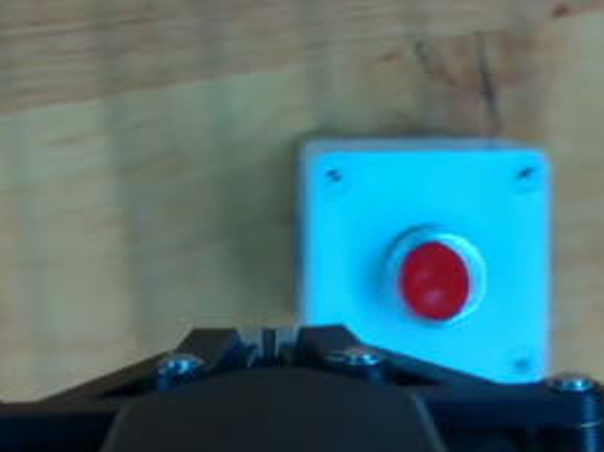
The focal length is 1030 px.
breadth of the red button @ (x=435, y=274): 2.4 cm
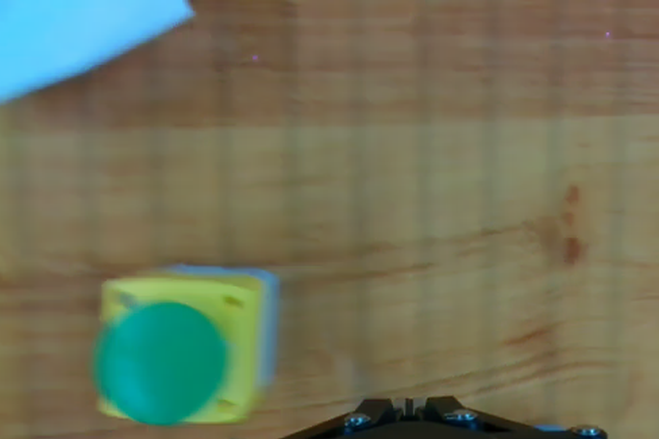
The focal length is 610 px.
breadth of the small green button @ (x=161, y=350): 6.0 cm
